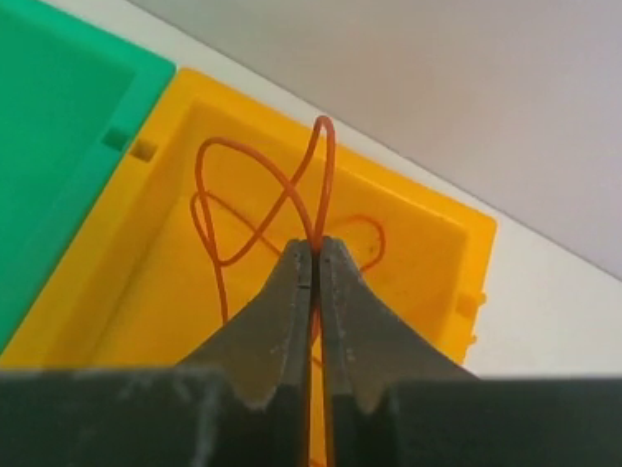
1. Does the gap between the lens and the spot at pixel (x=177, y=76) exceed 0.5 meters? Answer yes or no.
no
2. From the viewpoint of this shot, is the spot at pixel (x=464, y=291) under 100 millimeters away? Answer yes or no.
no
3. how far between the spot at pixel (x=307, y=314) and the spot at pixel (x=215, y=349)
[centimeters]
~2 centimeters
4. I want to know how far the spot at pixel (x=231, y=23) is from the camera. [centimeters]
~30 centimeters
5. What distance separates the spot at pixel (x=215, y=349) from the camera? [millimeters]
~88 millimeters
